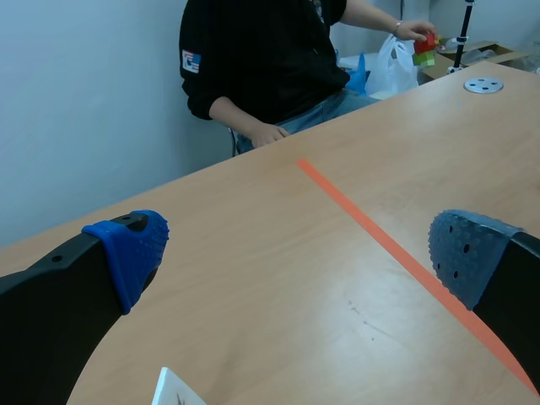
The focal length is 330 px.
Input: Please give distance of point [73, 281] from point [497, 140]. [millimeters]
Output: about 684 mm
Input: What distance is point [477, 337] from the camera at? [millimeters]
Output: about 338 mm
Input: Range to point [73, 281]? [millimeters]
Output: about 75 mm
Input: farther from camera: point [497, 140] or point [153, 53]?
Output: point [153, 53]
Input: What distance separates point [380, 274] from the camera? [millimeters]
Output: about 412 mm
Input: Camera distance of point [494, 340]? [millimeters]
Output: about 333 mm
Input: How far away does point [401, 155] sit from the point where this was shot? [millimeters]
Output: about 591 mm
